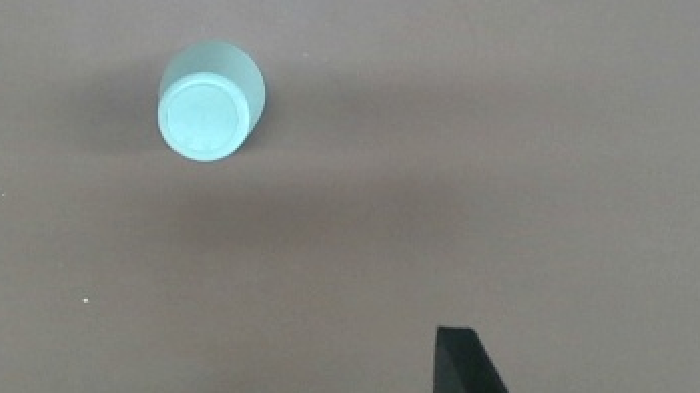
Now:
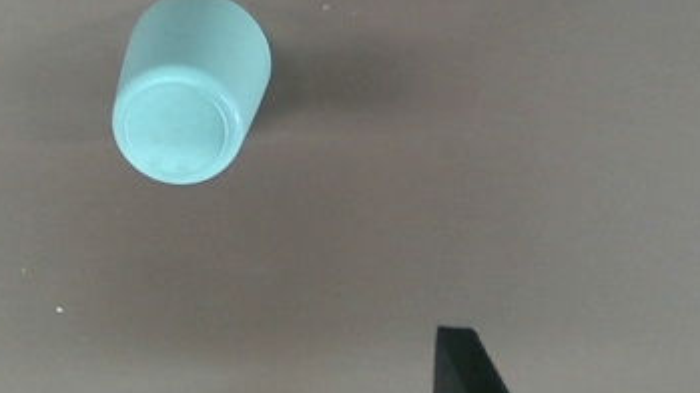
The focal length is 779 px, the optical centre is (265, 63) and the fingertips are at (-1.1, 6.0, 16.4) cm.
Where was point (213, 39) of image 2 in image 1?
[231, 62]
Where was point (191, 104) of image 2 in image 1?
[215, 100]
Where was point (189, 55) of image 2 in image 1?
[215, 68]
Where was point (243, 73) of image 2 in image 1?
[251, 88]
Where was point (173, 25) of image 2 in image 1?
[202, 52]
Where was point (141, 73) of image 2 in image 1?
[179, 79]
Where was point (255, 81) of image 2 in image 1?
[257, 98]
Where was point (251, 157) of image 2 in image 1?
[248, 168]
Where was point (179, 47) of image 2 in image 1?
[207, 64]
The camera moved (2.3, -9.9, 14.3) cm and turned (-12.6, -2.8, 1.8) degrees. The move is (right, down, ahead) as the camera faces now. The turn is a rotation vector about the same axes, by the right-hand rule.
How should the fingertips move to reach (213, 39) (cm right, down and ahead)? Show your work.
Match in image 1: (231, 62)
Lens distortion: small
Without the rotation = (231, 62) rotated by (12.6, 2.8, -1.8) degrees = (266, -112)
Shift in y = -112 - 39 = -151 px
Pixels from centre = -112 - 63 = -175 px
Depth = (focal length * move down - pixels from centre * move ahead) / shift = (779 * (-9.9) - (-175) * 14.3) / (-151) = (-7712.1 - (-2502.5)) / (-151) = -5209.6 / (-151) = 34.5 cm
Right of the camera = (x - centre x) * depth / focal length = (213 - 265) * 34.5 / 779 = -2.3 cm
Down from the camera = (y - centre y) * depth / focal length = (39 - 63) * 34.5 / 779 = -1.1 cm
From the fingertips = (right, down, depth) - fingertips = (-2.3, -1.1, 34.5) - (-1.1, 6.0, 16.4) = (-1.2, -7.1, 18.1) cm
Would closing now pinch that exact spot? no
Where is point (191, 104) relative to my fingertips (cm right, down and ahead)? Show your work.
Match in image 1: (215, 100)
Lens distortion: small
Without the rotation = (215, 100) rotated by (12.6, 2.8, -1.8) degrees = (251, -72)
Shift in y = -72 - 104 = -176 px
Pixels from centre = -72 - 63 = -135 px
Depth = (focal length * move down - pixels from centre * move ahead) / shift = (779 * (-9.9) - (-135) * 14.3) / (-176) = (-7712.1 - (-1930.5)) / (-176) = -5781.6 / (-176) = 32.9 cm
Right of the camera = (x - centre x) * depth / focal length = (191 - 265) * 32.9 / 779 = -3.1 cm
Down from the camera = (y - centre y) * depth / focal length = (104 - 63) * 32.9 / 779 = 1.7 cm
From the fingertips = (right, down, depth) - fingertips = (-3.1, 1.7, 32.9) - (-1.1, 6.0, 16.4) = (-2.0, -4.3, 16.5) cm
Would closing now pinch that exact spot? no
